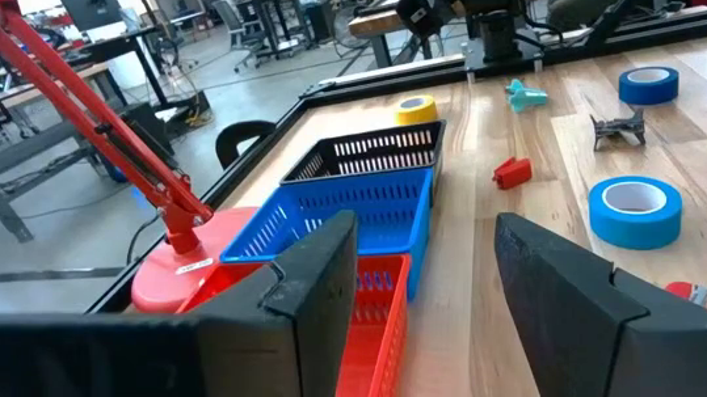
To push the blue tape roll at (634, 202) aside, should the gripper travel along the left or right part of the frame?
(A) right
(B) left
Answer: (A) right
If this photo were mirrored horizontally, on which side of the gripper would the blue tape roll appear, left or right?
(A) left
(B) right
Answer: (A) left
